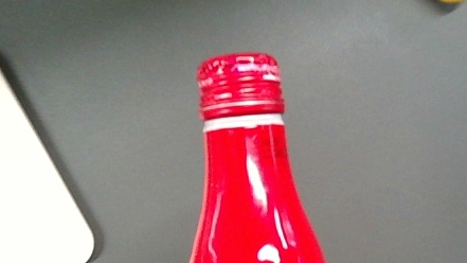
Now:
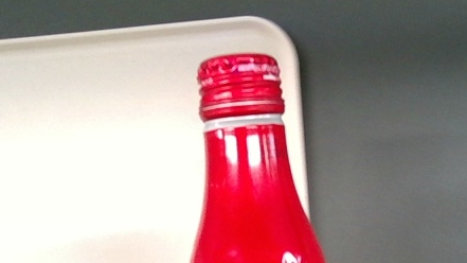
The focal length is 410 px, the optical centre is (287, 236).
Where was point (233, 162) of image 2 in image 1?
moved
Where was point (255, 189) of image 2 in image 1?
moved
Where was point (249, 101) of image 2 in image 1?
moved
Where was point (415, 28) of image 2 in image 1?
[69, 9]
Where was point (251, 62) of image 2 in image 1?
moved
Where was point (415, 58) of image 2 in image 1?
[78, 30]
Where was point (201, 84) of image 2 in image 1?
moved
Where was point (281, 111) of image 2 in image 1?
moved
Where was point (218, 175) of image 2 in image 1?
moved
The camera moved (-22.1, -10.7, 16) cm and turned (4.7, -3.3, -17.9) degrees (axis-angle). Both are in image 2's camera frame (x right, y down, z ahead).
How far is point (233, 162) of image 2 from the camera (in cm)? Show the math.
Same point in image 1: it moved, so can't triangulate
Depth by eye ≈ 12.5 cm
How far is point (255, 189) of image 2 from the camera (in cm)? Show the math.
Same point in image 1: it moved, so can't triangulate
Depth by eye ≈ 12.5 cm
